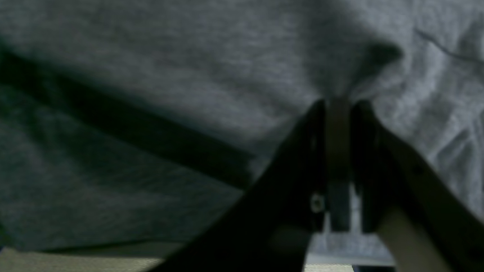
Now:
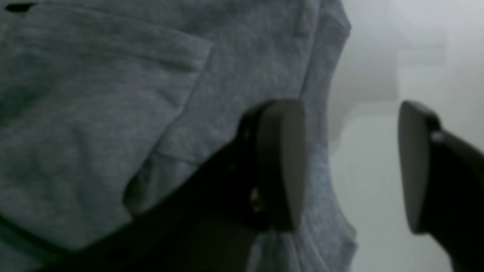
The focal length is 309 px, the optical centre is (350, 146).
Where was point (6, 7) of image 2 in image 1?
out of view
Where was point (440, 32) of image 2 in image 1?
out of view
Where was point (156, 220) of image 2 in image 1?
on the gripper
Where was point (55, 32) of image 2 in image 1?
out of view
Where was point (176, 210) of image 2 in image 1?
on the gripper
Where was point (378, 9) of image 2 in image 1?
out of view
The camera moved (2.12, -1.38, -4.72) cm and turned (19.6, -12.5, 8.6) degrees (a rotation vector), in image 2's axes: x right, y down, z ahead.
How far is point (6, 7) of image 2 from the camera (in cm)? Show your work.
In image 1: out of view, so can't triangulate
Depth by eye ≈ 18.3 cm
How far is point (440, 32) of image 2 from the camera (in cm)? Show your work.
In image 1: out of view, so can't triangulate
Depth by eye ≈ 21.7 cm
